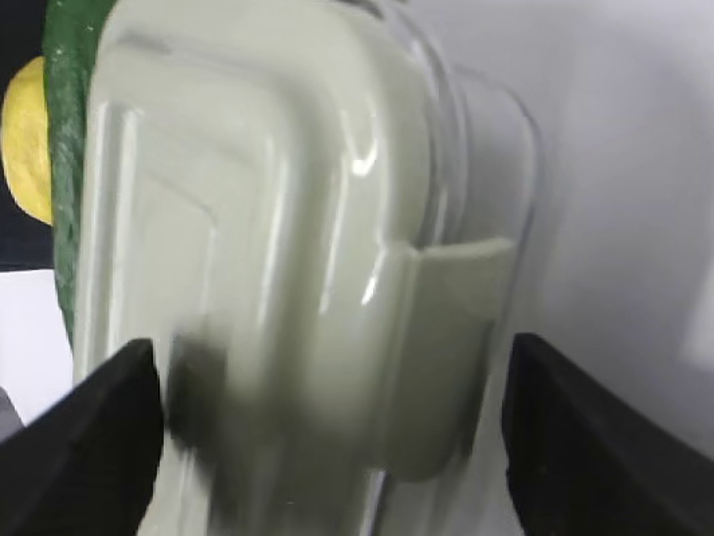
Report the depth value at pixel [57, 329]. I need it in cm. Measured from the camera, pixel [57, 329] is 37.1 cm away.
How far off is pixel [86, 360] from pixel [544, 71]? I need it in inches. In the real scene, pixel [544, 71] and pixel [86, 360] are separated by 4.7 in, point to point.
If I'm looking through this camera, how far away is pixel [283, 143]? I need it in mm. Relative to the camera, pixel [283, 143] sits at a depth of 91 mm.
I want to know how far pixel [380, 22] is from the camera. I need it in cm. Along the camera's viewing axis, pixel [380, 22] is 9.5 cm out.
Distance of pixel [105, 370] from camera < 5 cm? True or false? False
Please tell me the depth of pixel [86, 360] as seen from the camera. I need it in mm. The camera is separated from pixel [86, 360] by 155 mm.
